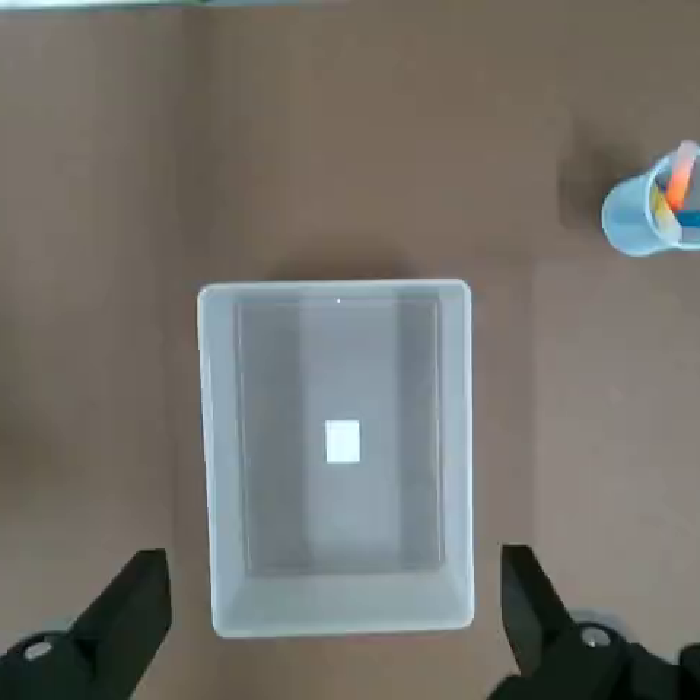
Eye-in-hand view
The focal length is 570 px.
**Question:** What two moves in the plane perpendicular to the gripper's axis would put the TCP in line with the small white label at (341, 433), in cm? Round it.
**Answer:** 2 cm left, then 8 cm down

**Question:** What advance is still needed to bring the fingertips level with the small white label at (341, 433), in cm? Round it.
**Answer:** Approx. 44 cm

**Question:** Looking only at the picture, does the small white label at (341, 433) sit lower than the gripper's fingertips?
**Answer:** No

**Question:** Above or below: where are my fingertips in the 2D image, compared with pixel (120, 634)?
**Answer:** Above

